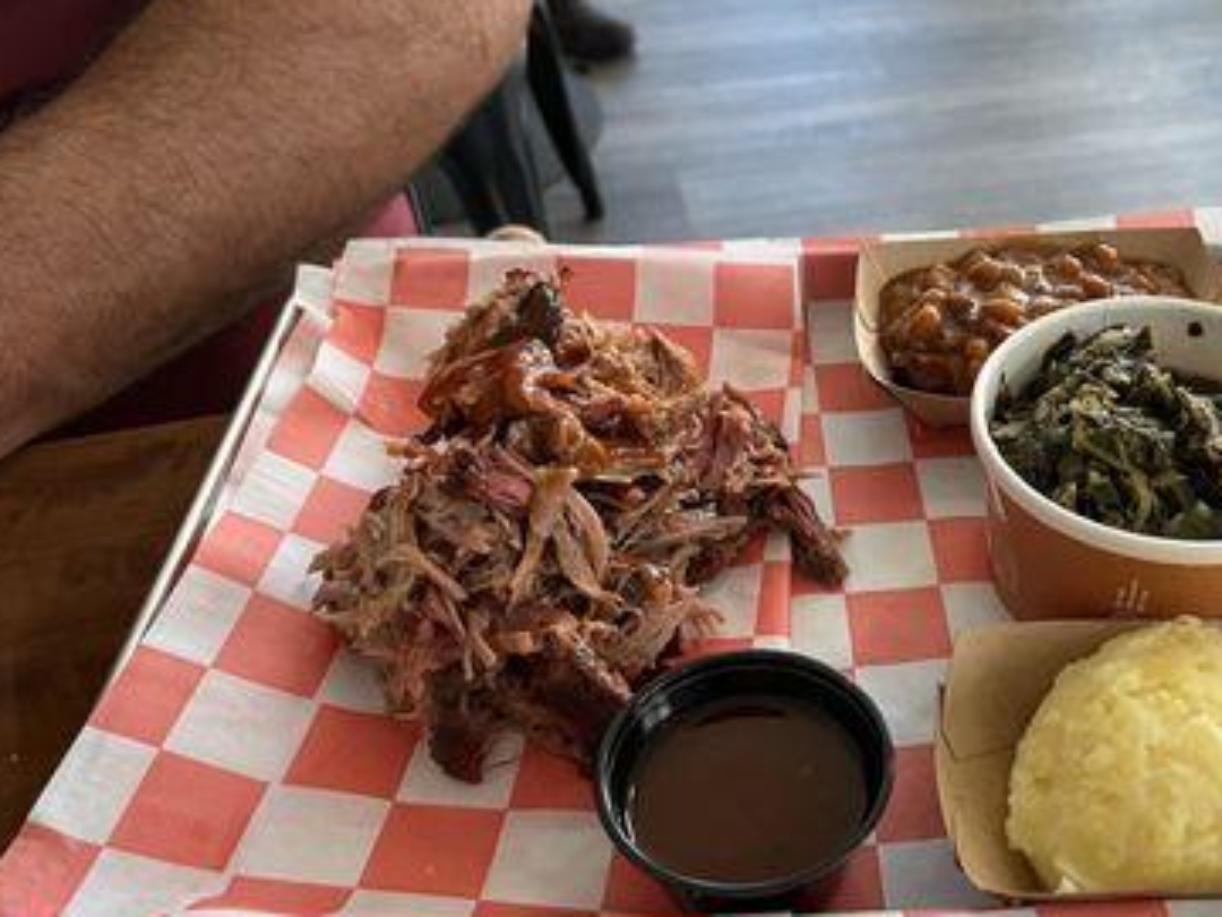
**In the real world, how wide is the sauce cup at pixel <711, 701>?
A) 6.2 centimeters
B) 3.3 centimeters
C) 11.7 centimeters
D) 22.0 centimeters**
A

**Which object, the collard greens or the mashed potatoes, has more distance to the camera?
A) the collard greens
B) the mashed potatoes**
A

